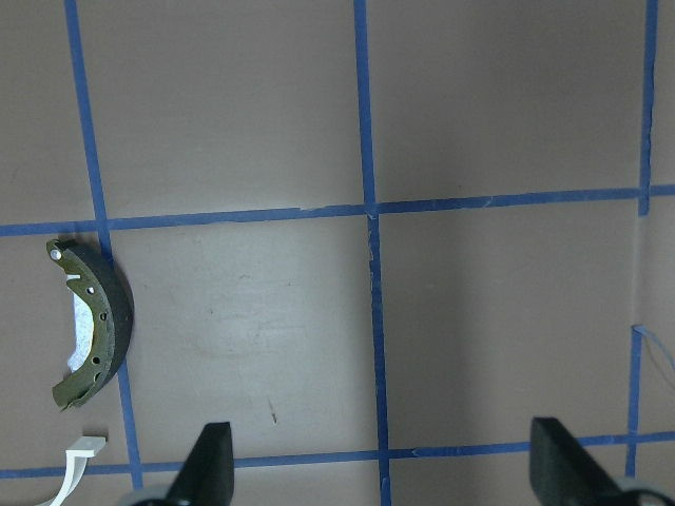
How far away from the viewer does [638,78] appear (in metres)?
0.417

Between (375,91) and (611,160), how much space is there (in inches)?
8.47

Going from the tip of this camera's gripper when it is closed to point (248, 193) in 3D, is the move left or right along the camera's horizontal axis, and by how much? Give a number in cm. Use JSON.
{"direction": "left", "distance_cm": 9.4}

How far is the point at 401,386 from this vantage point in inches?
18.24

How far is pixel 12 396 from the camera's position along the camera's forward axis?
464 mm

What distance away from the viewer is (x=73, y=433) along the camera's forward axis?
47.1 centimetres

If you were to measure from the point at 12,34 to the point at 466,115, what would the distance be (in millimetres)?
392

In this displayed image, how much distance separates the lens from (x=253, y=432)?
471 millimetres

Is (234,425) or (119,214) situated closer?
(119,214)

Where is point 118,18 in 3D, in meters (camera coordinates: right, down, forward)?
(-0.185, -0.198, 0.408)

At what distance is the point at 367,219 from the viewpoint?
437 millimetres

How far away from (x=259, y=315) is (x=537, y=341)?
25.9cm

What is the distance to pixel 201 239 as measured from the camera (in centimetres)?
43.9

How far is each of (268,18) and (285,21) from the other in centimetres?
1.4

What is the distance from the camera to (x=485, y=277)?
1.462ft

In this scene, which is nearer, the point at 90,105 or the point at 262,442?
the point at 90,105

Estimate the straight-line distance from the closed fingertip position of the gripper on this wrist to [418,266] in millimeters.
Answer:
293

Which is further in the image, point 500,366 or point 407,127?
point 500,366

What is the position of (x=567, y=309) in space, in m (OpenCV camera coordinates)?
(0.210, 0.050, 0.451)

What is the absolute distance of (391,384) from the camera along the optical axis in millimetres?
463

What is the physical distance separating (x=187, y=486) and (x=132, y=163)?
1.227 ft

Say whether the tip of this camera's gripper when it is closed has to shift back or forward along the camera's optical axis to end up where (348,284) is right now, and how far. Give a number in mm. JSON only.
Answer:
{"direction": "forward", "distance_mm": 286}

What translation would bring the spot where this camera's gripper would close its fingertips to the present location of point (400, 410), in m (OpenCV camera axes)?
(0.045, 0.091, 0.307)

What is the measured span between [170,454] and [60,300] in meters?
0.179

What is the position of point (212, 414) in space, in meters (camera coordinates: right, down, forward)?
(-0.122, 0.153, 0.468)
